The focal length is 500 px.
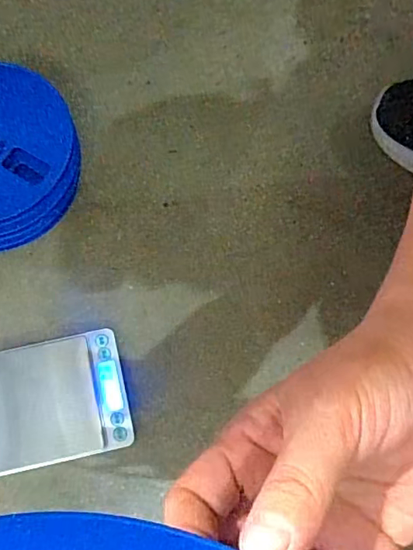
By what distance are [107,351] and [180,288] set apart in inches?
3.65

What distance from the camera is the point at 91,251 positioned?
483mm

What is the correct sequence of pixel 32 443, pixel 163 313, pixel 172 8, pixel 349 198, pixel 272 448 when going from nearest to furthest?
1. pixel 272 448
2. pixel 32 443
3. pixel 163 313
4. pixel 349 198
5. pixel 172 8

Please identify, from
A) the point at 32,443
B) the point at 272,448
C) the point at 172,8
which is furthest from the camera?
the point at 172,8

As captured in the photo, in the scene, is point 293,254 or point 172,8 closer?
point 293,254

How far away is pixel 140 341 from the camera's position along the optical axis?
1.498 ft

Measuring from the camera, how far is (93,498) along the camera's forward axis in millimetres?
412

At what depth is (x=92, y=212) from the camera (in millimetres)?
492

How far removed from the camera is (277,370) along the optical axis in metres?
0.46

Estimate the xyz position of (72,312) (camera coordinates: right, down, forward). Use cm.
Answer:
(-12.5, 3.5, 46.0)

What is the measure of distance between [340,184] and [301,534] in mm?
426

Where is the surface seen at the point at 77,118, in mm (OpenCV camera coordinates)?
(-137, -165, 525)

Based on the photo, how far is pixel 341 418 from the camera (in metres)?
0.17

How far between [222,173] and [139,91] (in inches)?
5.24

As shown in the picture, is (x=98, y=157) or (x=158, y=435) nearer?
(x=158, y=435)

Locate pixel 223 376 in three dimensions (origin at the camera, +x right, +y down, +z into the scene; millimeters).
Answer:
(15, 93, 456)

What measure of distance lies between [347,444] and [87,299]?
341 mm

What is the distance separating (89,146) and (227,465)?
405 millimetres

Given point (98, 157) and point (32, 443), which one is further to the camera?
point (98, 157)

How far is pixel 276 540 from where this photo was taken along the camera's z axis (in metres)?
0.15

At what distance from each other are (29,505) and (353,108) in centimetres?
49.8

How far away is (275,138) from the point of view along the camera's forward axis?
537 millimetres

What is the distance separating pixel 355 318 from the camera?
18.72 inches
